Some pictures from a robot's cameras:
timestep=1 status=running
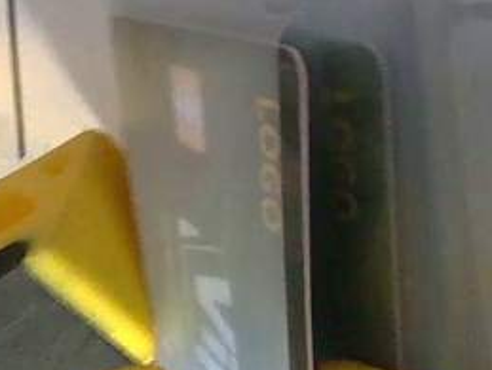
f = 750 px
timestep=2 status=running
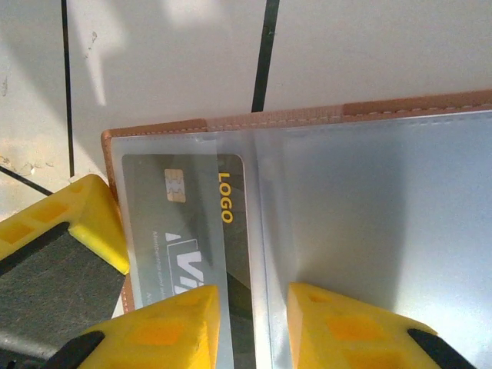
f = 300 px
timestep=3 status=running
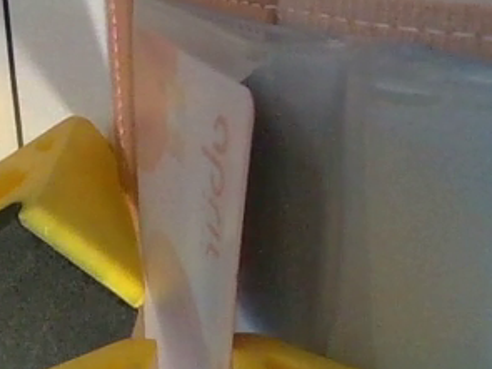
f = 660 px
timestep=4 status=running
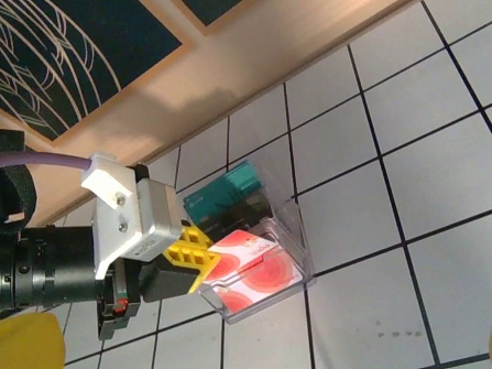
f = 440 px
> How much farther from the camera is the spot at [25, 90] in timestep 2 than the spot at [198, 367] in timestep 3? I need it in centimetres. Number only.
5.5
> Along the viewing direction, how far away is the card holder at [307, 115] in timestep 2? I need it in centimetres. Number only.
8.0
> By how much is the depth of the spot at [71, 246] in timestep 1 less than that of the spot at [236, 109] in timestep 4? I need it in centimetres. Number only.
54.7
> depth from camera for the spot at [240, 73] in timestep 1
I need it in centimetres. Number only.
9.1
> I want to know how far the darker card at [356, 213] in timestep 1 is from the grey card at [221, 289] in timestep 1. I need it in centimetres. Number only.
2.6
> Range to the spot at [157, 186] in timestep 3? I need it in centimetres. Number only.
11.3
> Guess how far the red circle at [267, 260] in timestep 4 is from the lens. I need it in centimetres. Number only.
39.9
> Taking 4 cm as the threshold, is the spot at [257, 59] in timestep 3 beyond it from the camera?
yes
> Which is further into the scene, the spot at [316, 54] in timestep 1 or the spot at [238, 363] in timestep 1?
spot at [238, 363] in timestep 1
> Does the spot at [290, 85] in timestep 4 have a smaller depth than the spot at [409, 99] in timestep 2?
no
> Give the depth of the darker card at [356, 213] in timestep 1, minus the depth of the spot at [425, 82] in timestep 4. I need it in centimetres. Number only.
-34.6
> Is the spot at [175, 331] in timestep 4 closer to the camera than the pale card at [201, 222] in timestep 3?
no
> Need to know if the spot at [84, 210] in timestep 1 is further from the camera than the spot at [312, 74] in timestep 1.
yes
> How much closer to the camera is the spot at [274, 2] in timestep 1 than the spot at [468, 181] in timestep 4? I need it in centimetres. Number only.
25.9
